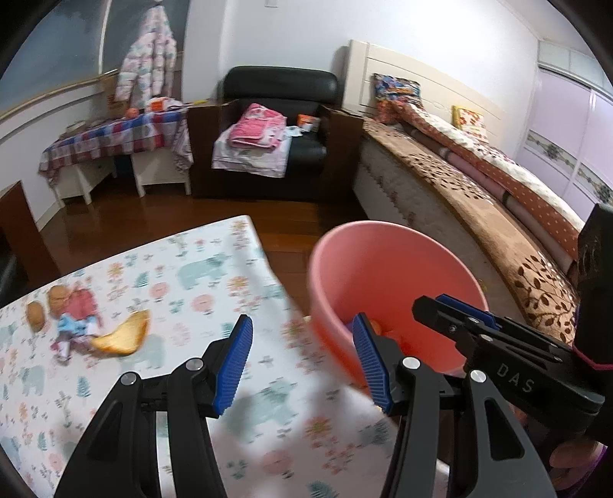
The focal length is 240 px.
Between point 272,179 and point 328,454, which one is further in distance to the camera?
point 272,179

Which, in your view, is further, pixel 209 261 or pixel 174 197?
pixel 174 197

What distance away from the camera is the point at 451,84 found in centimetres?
126.2

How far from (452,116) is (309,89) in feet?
4.098

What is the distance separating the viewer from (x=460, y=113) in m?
1.362

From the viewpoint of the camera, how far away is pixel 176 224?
109.3cm

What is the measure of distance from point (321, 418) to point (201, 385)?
134mm

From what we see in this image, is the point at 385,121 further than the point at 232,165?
Yes

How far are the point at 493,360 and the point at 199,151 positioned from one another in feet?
4.317

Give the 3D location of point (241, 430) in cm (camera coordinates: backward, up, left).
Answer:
(-14.5, -13.3, 4.9)

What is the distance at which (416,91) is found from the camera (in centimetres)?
126.8

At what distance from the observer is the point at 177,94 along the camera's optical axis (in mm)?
1266

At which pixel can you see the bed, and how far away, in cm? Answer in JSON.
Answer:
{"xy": [441, 180], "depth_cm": 62.7}

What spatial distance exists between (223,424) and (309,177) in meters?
1.210

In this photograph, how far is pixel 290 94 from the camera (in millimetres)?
1289

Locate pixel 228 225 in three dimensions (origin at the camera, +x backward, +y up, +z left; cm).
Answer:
(-30.7, 4.8, 10.3)

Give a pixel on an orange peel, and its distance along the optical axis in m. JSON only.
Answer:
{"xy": [123, 335], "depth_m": 0.168}

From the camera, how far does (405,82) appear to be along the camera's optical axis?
1.239 metres

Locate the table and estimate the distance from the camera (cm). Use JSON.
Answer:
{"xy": [213, 264], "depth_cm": 26.5}

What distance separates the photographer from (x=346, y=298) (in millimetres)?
381
